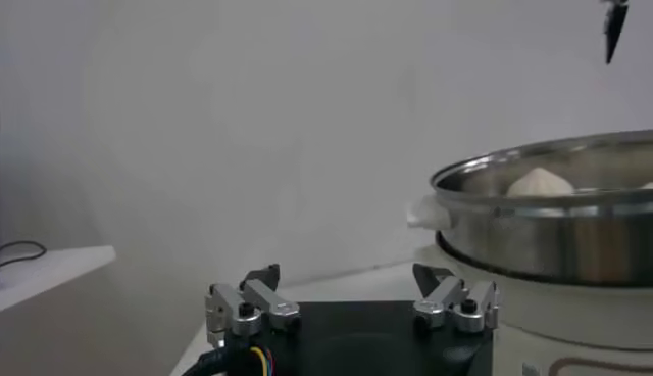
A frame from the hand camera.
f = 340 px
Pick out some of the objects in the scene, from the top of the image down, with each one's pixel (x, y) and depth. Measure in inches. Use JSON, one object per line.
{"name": "white steamed bun", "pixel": [540, 181], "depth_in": 15.0}
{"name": "silver metal steamer pot", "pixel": [602, 234], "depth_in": 9.3}
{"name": "white electric cooker", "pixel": [544, 329], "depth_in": 11.0}

